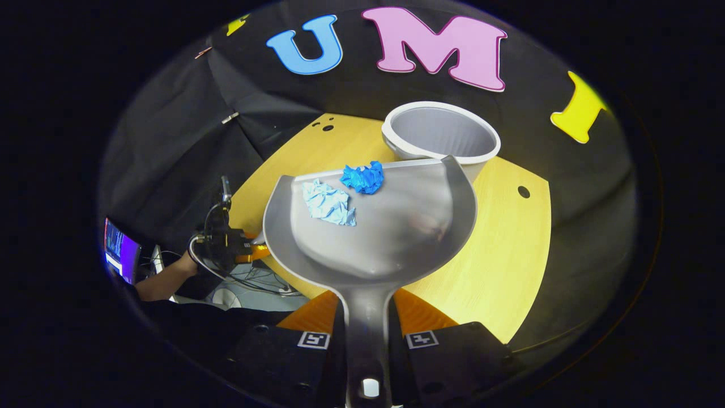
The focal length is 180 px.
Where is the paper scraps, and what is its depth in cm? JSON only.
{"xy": [362, 177], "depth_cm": 19.0}
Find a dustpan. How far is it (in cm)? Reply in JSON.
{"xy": [374, 238], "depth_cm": 17.4}
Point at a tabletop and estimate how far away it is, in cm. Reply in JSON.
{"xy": [510, 238], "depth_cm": 33.8}
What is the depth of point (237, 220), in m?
0.461
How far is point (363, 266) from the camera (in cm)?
16.0
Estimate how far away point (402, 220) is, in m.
0.177
